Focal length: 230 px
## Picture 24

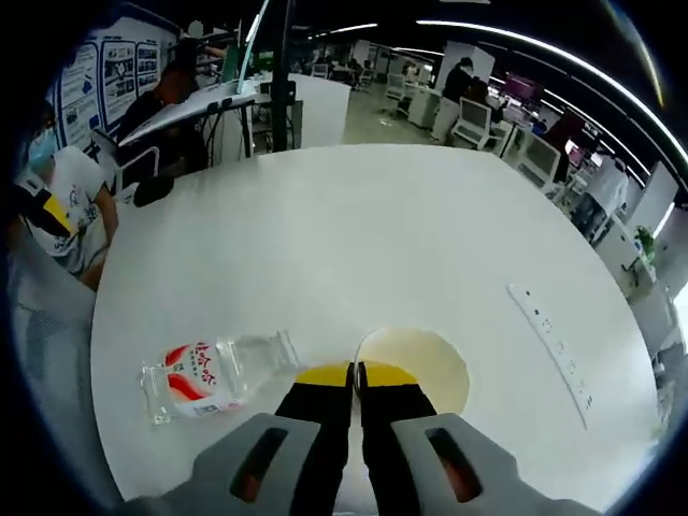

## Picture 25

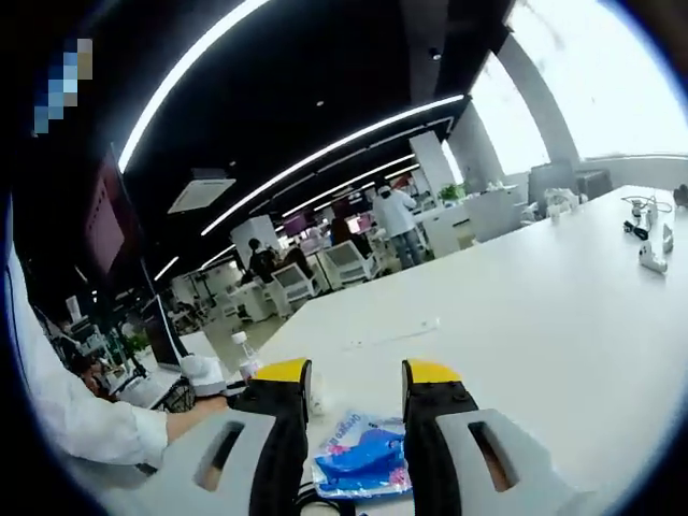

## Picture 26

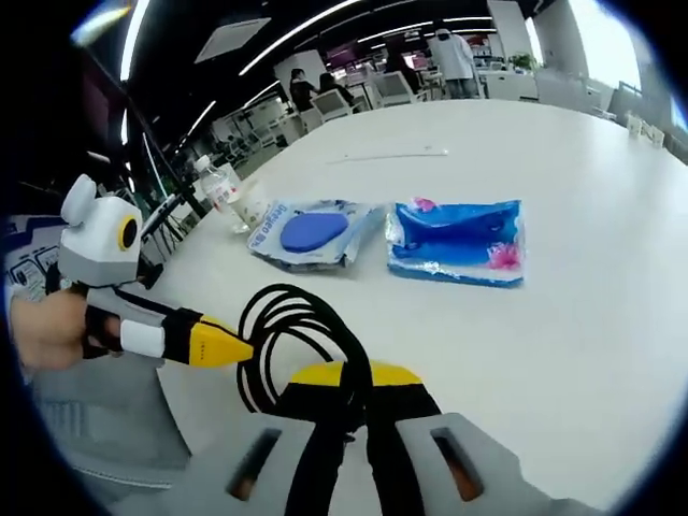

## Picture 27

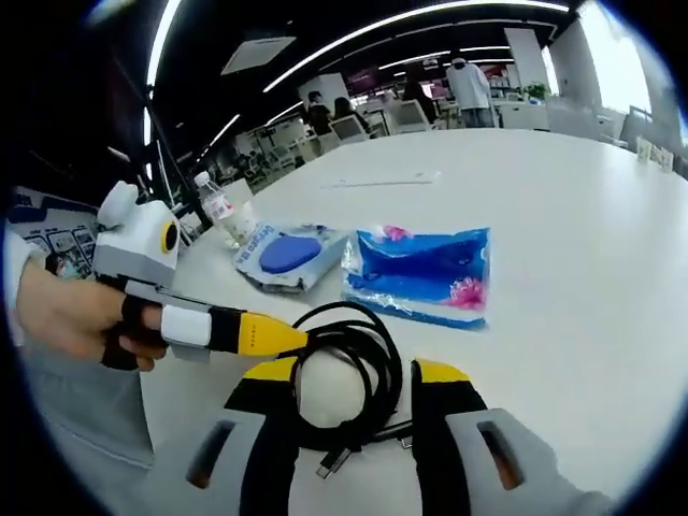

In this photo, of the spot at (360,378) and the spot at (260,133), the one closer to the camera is the spot at (360,378).
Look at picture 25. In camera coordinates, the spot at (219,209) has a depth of 461 centimetres.
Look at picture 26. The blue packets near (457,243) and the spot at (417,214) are 5 centimetres apart.
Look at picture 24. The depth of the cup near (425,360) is 12 centimetres.
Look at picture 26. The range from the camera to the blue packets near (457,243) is 20 centimetres.
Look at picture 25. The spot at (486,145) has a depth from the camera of 373 centimetres.
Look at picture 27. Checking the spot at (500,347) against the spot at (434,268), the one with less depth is the spot at (500,347).
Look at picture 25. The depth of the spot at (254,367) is 39 centimetres.
